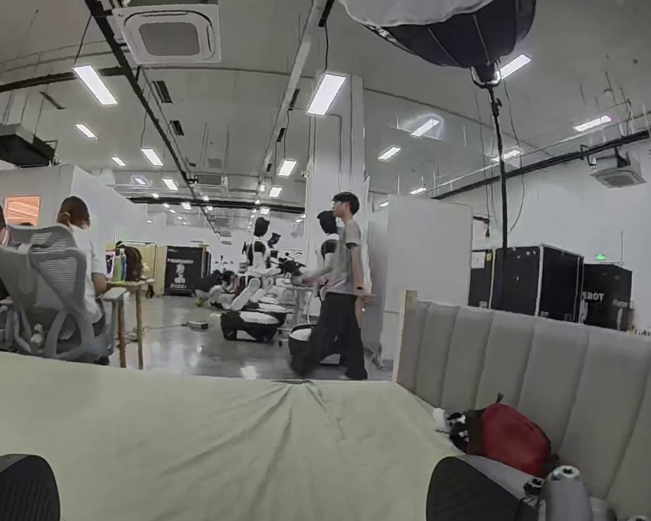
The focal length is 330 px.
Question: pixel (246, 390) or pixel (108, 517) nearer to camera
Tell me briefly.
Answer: Pixel (108, 517) sits closer.

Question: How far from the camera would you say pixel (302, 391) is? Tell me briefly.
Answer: 1060 millimeters from the camera.

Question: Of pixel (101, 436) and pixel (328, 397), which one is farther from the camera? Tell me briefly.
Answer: Pixel (328, 397), by depth.

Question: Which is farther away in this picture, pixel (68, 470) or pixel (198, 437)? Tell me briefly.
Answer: My answer is pixel (198, 437).

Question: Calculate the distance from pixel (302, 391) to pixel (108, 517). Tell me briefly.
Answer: It comes to 782 millimeters.

